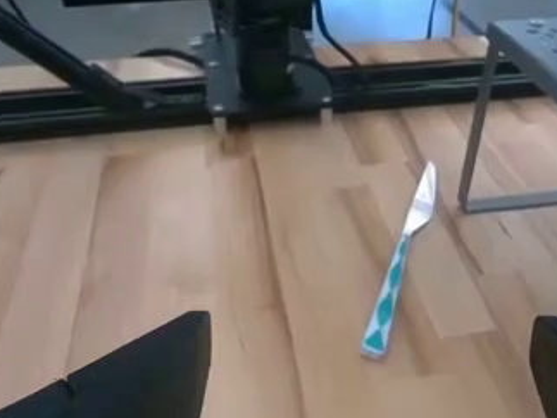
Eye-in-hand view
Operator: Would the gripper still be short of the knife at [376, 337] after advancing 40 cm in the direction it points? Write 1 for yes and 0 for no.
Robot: 0
